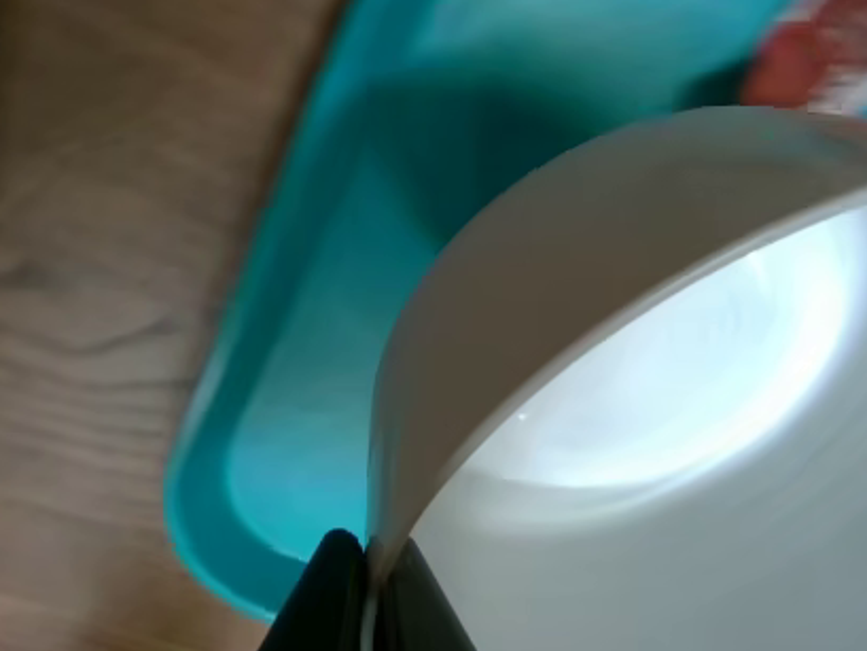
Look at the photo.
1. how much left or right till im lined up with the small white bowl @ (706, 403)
7.1cm right
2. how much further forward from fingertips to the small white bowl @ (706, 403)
4.9cm
